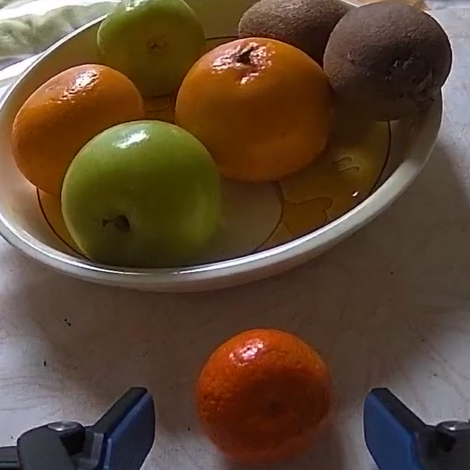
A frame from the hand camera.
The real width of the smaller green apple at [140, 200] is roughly 5.4cm.
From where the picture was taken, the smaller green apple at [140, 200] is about 17.3cm away.
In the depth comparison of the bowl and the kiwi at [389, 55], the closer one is the kiwi.
